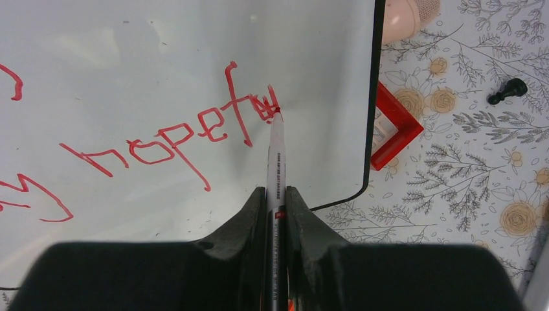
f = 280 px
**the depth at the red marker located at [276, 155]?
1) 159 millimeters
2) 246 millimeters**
1) 159 millimeters

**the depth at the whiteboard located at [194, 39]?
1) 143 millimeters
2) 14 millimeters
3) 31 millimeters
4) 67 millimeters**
1) 143 millimeters

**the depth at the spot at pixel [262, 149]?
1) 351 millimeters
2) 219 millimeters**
2) 219 millimeters

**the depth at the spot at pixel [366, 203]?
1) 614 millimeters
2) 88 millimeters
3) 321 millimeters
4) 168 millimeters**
3) 321 millimeters

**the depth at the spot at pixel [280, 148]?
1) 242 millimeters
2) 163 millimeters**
2) 163 millimeters

